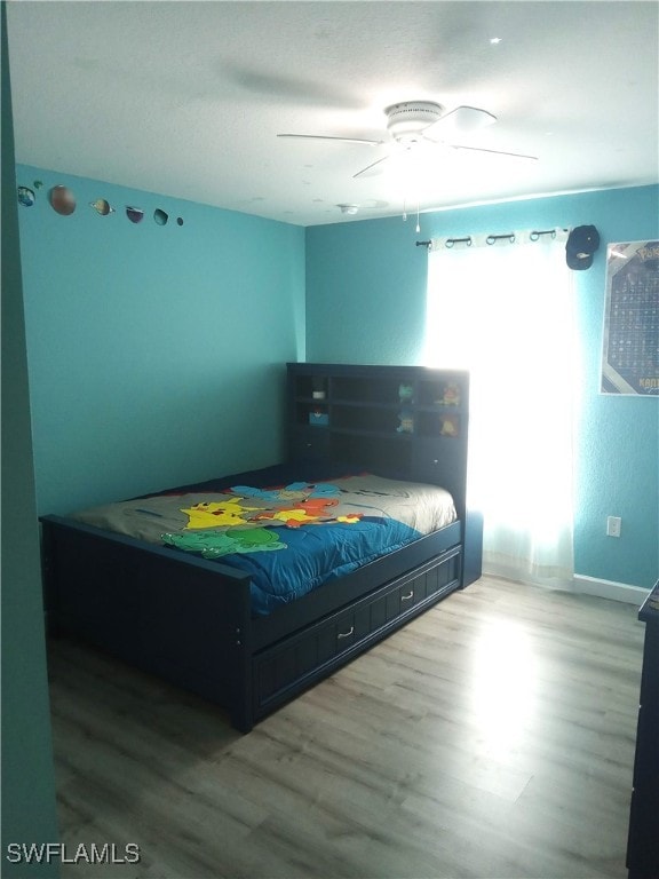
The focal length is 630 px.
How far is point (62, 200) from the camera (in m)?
3.174
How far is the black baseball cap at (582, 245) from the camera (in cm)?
352.9
